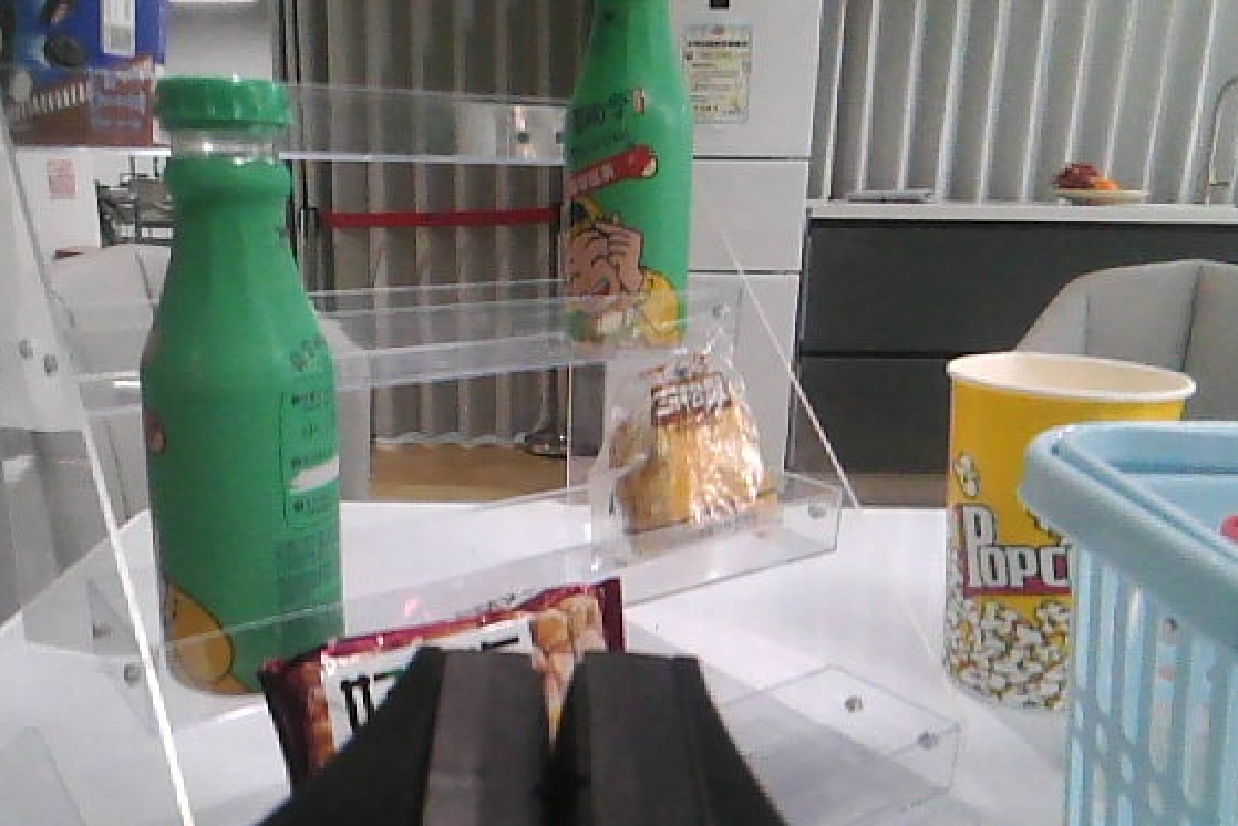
Using clock directions with 12 straight ahead, is the green bottle at (238,370) nearer 9 o'clock or 3 o'clock for someone behind the camera facing the same way?
9 o'clock.

Seen from the camera, does reaching the green bottle at (238,370) from its right put the hand between the popcorn cup and the green bottle at (238,370)?
Yes.

Placing a thin print of this photo face down on a lightbox and looking down through the paper, which side would the popcorn cup appear on: left or right?
Left.

With only the camera's flash lighting them and equally reflective surfaces, which should I tell someone will look brighter, the popcorn cup or the green bottle at (238,370)?
The green bottle.

